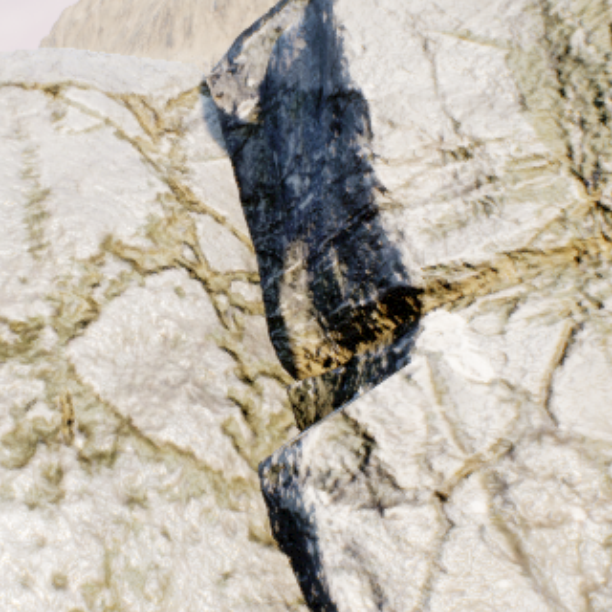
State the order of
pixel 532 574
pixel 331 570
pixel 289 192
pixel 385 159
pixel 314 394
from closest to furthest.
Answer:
pixel 532 574
pixel 331 570
pixel 385 159
pixel 314 394
pixel 289 192

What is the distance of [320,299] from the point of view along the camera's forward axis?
201 inches

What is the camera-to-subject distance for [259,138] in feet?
21.3

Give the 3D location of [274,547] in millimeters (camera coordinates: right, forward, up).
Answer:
(-241, 4100, -1567)

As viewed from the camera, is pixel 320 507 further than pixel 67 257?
No

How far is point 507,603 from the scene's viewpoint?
341 centimetres

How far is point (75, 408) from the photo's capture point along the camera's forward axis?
391 cm

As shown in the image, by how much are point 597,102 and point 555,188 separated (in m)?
0.70

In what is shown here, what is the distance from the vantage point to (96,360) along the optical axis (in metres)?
4.25

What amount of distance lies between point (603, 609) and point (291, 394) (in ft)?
7.84

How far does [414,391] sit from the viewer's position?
12.9 feet

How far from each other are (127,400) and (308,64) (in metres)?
3.43

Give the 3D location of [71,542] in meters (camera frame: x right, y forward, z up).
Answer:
(-1.35, 3.37, -1.34)

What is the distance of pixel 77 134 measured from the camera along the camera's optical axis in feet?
18.3

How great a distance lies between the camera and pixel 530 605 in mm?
3386

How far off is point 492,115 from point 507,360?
5.99ft

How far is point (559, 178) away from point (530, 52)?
1.10 m

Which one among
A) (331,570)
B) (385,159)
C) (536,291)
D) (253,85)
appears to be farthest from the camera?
(253,85)

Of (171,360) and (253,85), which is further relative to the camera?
(253,85)

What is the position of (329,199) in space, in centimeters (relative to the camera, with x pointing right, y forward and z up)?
(15, 501, 87)

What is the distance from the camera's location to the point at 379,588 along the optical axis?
11.8 ft

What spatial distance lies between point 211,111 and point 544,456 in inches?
206

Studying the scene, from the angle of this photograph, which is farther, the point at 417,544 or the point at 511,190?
the point at 511,190
